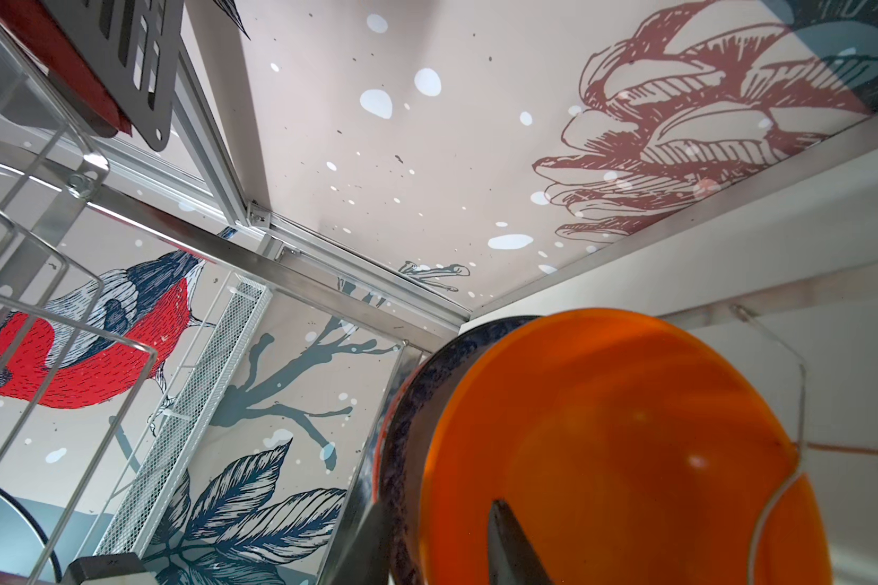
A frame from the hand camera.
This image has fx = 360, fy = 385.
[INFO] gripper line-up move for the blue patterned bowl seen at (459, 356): 0.9 cm right, 1.3 cm up
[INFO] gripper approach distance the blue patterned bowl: 5.3 cm
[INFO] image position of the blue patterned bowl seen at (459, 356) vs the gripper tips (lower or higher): higher
